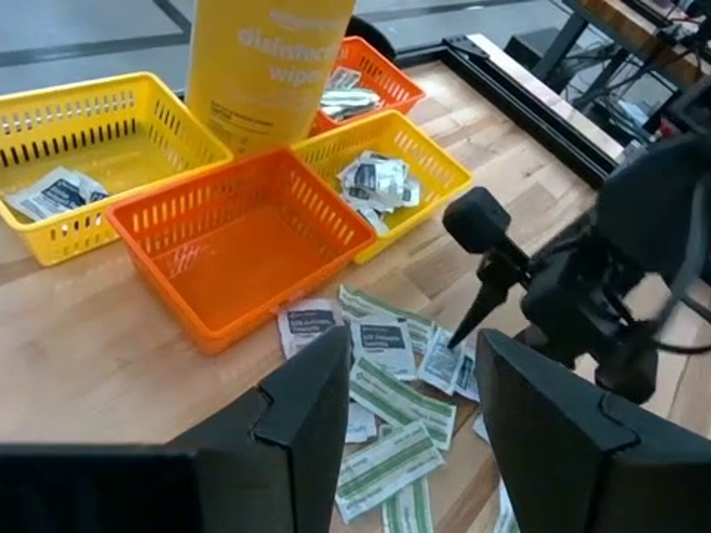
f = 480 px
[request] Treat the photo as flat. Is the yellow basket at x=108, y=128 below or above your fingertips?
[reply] above
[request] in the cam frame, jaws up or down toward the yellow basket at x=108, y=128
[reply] up
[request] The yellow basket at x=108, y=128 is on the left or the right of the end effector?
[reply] left
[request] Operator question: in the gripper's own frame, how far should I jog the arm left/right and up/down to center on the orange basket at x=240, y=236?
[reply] left: 4.5in and down: 2.0in
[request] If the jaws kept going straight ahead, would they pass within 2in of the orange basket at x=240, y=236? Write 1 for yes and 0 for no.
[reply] 0
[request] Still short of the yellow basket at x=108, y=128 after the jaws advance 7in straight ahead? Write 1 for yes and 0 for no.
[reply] 1
